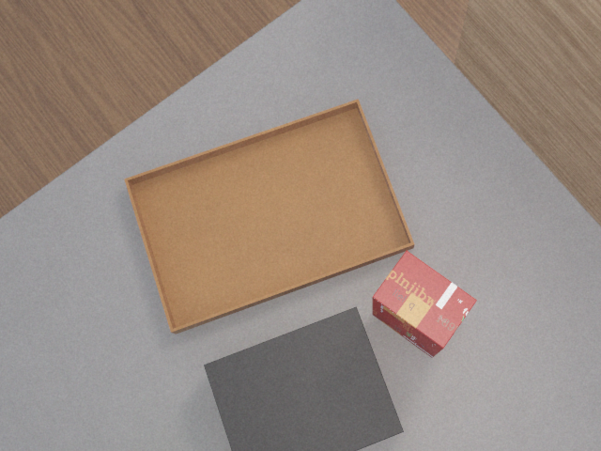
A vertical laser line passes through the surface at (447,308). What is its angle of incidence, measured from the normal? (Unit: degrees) 0
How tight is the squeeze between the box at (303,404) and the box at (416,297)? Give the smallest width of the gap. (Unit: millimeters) 15
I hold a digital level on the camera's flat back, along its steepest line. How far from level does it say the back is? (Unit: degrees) 14
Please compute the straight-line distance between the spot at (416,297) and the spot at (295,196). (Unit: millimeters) 245
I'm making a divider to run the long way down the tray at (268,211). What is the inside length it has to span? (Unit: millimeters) 289
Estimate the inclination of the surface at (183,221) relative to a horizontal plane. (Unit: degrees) 0
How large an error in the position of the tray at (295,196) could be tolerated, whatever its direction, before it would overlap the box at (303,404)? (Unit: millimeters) 49
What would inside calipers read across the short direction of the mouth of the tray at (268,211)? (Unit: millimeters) 186
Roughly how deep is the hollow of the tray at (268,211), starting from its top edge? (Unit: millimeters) 19
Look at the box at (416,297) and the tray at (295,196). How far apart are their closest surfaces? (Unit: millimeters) 25
